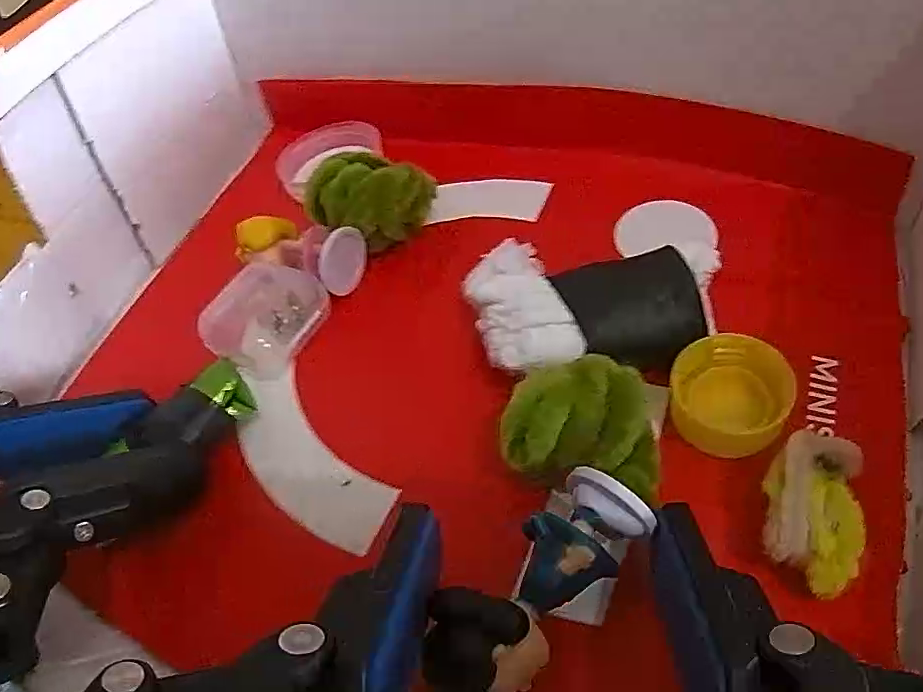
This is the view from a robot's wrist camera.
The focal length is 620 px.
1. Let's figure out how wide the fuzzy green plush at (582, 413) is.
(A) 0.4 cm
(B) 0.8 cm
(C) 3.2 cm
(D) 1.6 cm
(C)
